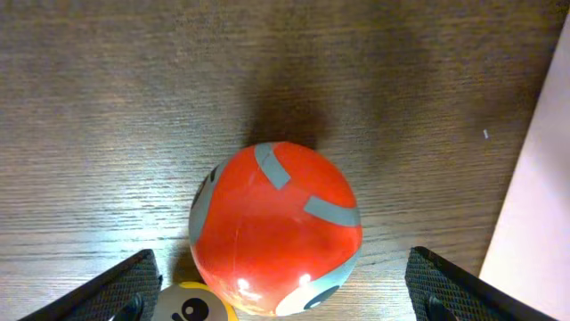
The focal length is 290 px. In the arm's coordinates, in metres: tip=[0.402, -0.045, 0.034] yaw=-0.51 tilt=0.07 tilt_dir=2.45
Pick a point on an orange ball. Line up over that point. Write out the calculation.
Orange ball: at (276, 227)
Where the gripper would land: (283, 263)
Error right in the picture ≈ -0.001 m
Error up in the picture ≈ 0.021 m
Picture right, in the arm's axes = (cos(yaw), sin(yaw)) = (cos(-0.51), sin(-0.51)) = (0.873, -0.488)
Picture up, in the arm's axes = (-sin(yaw), cos(yaw)) = (0.488, 0.873)
Move = error right × picture right + error up × picture up = -0.001 × (0.873, -0.488) + 0.021 × (0.488, 0.873) = (0.009, 0.019) m
Goal = tip + move = (0.402, -0.045) + (0.009, 0.019) = (0.411, -0.026) m
Length of the move = √(0.009² + 0.019²) = 0.021 m
Lined up before the move (within 0.02 m)? 0.021 ≥ 0.02, so no
